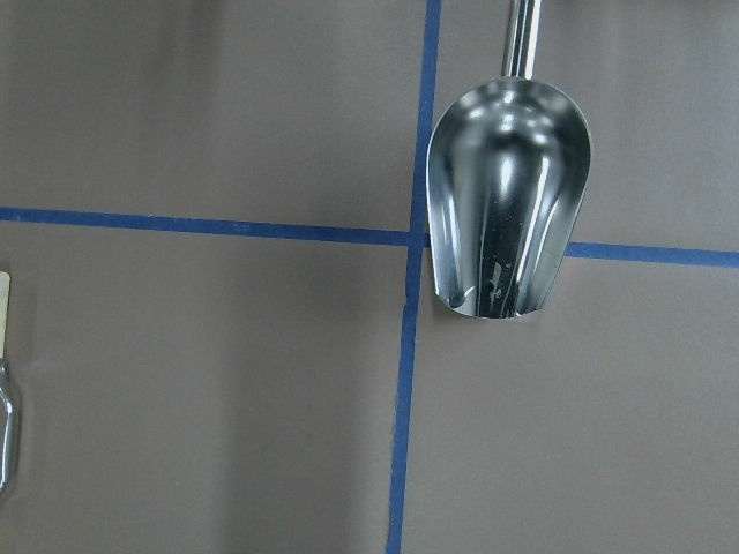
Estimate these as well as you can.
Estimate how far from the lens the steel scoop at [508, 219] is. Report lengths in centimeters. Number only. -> 33
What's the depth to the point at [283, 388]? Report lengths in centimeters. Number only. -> 37
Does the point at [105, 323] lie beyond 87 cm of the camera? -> No.
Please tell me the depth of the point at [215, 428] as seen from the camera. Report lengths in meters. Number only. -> 0.37
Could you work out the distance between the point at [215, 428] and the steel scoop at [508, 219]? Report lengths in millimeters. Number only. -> 241
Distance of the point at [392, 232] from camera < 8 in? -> No.
